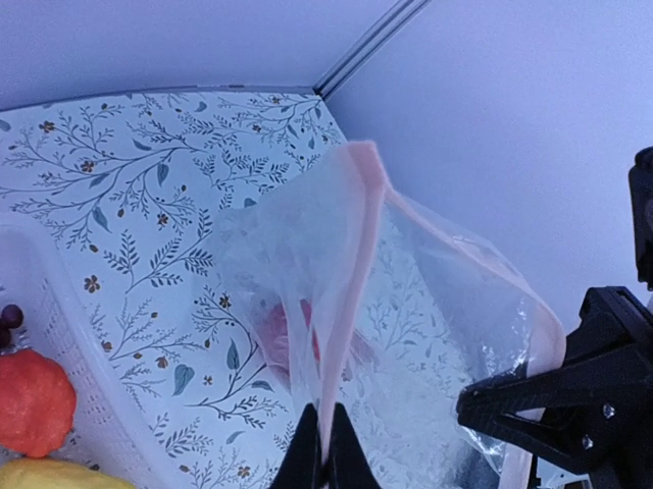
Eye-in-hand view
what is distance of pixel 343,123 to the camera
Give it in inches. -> 27.4in
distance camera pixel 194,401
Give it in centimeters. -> 29.5cm
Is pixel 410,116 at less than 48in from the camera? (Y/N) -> Y
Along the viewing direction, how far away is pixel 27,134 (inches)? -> 10.8in
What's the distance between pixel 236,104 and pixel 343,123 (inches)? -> 10.7in
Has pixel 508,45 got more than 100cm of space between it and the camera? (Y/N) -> N
